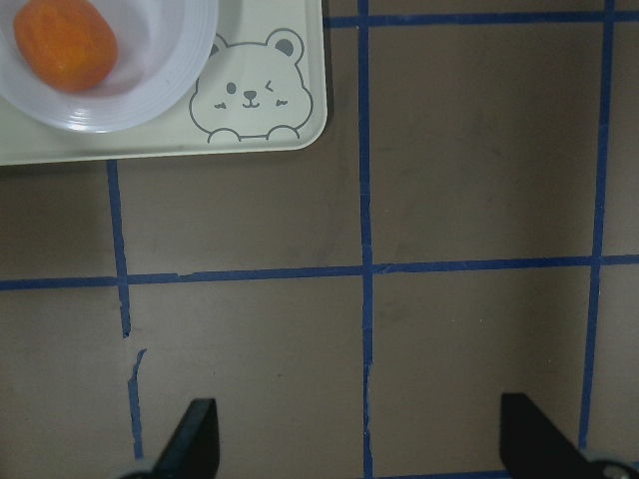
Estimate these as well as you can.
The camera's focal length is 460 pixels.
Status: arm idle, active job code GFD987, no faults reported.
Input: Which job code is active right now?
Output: The active job code is GFD987.
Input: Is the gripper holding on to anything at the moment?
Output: No, there's nothing between the dark gripper fingers at the bottom of the photo.
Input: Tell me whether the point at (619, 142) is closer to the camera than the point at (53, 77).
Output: Nope
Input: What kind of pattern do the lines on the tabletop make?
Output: The dark blue lines form a grid of large squares.
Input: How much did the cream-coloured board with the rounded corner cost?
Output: I can't tell its price from the photo.
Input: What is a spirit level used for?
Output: A spirit level is used to check whether a surface is perfectly horizontal or vertical.
